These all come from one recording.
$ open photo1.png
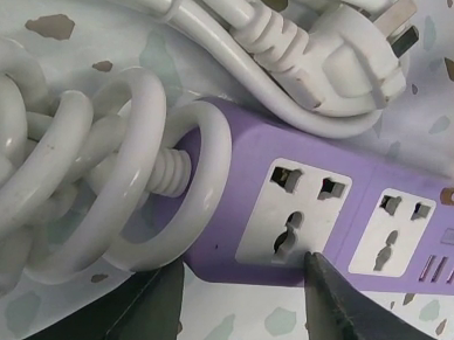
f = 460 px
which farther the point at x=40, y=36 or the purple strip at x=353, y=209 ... The purple strip at x=353, y=209
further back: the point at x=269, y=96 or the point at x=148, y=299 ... The point at x=269, y=96
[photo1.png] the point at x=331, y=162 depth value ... 14 centimeters
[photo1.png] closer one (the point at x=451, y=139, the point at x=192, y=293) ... The point at x=192, y=293
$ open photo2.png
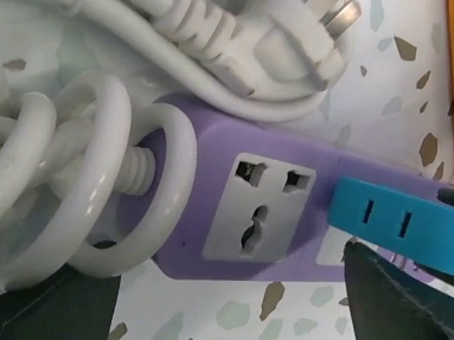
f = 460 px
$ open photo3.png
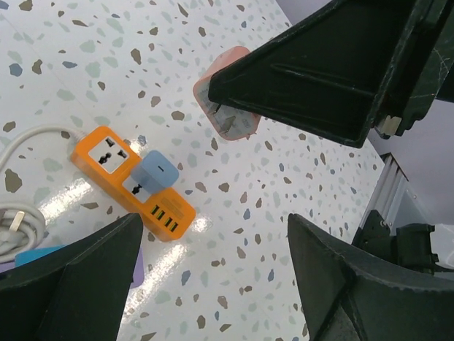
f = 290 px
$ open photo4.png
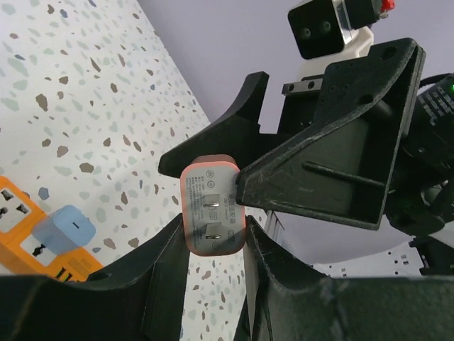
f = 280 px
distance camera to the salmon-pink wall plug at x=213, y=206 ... 12 centimeters
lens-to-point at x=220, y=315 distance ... 51 centimeters
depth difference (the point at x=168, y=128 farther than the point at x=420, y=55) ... 44 centimeters
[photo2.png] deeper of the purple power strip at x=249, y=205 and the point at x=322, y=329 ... The point at x=322, y=329
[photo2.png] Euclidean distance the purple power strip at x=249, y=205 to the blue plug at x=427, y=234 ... 5 centimeters
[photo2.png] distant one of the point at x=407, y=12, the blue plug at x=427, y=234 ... The point at x=407, y=12
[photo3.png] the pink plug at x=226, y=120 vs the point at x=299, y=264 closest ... The point at x=299, y=264
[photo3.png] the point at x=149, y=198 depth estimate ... 33 centimeters
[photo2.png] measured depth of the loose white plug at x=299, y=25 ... 12 centimeters
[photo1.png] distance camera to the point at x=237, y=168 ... 12 centimeters
